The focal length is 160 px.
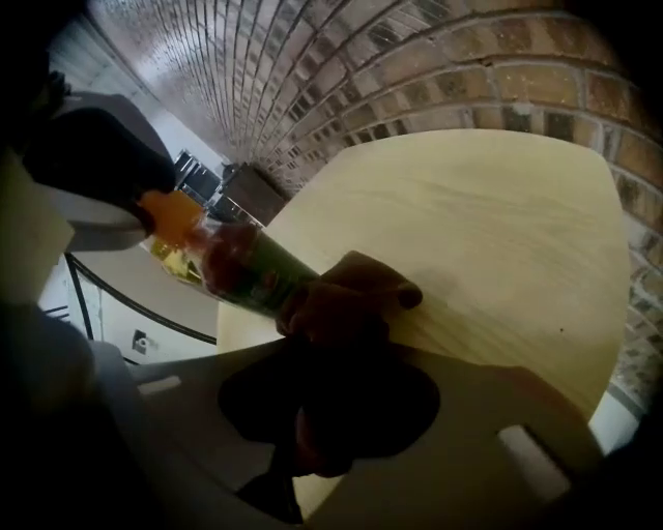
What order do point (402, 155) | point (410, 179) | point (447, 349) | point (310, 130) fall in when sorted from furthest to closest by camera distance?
point (310, 130) > point (402, 155) > point (410, 179) > point (447, 349)

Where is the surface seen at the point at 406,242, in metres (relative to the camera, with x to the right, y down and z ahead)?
(0.071, -0.016, 0.141)

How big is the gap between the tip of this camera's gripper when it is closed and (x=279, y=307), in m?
0.04

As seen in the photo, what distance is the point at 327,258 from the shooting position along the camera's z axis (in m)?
0.20

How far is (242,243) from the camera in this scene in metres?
0.10

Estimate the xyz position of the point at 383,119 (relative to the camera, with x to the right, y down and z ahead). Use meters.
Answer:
(0.119, -0.320, 0.277)

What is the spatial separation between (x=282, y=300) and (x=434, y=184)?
7.98 inches

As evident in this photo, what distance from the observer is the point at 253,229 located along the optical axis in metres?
0.10

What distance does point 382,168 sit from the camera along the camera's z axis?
24.4 centimetres

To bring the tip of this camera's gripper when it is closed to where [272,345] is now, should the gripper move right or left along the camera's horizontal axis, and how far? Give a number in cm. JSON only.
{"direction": "left", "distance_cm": 2.9}

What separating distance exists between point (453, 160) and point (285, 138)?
0.77 meters

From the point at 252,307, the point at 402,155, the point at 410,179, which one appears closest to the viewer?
the point at 252,307

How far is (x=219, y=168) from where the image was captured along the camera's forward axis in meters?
3.43

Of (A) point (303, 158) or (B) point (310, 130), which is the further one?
(A) point (303, 158)

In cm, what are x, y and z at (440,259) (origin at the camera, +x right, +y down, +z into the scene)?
(8.8, 0.0, 11.2)

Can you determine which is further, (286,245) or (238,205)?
(238,205)

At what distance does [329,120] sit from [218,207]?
17.177ft

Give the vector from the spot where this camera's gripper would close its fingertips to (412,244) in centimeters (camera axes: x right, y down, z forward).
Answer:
(8.2, -6.7, 2.9)

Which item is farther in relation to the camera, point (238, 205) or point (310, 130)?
point (238, 205)

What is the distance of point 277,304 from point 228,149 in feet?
9.10

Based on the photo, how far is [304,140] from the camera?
1.849 feet

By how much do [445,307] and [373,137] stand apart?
0.44 meters

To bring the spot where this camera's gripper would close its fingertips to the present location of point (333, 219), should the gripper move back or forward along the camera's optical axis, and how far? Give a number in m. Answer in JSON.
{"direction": "forward", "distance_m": 0.137}

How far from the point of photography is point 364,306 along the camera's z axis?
0.10 meters

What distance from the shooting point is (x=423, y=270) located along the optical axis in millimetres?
117

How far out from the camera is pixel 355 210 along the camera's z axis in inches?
8.64

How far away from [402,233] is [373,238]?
0.106 feet
